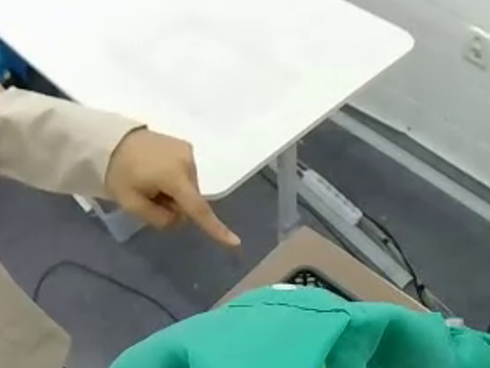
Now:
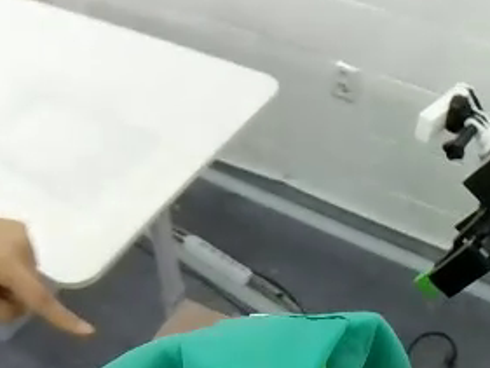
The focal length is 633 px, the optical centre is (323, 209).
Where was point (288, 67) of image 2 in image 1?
[426, 25]
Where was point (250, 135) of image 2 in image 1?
[381, 84]
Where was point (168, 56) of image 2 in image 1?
[314, 1]
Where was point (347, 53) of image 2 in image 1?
[484, 20]
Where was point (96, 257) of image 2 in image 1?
[227, 179]
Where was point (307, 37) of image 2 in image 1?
[448, 0]
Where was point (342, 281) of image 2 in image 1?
[446, 237]
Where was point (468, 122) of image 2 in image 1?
out of view
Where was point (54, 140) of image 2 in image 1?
[199, 65]
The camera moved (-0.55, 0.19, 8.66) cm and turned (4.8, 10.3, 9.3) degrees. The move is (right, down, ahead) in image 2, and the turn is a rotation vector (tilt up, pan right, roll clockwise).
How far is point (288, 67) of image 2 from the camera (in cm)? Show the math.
In image 1: (426, 25)
Lens distortion: too large to triangulate
Estimated depth: about 183.4 cm
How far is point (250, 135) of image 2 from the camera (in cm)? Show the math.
In image 1: (381, 84)
Lens distortion: small
Without the rotation = (381, 84) rotated by (-4.8, -10.3, -9.3) degrees = (251, 140)
Parallax in y = 140 - 135 = 5 px, too small to triangulate
Estimated depth: about 210.6 cm
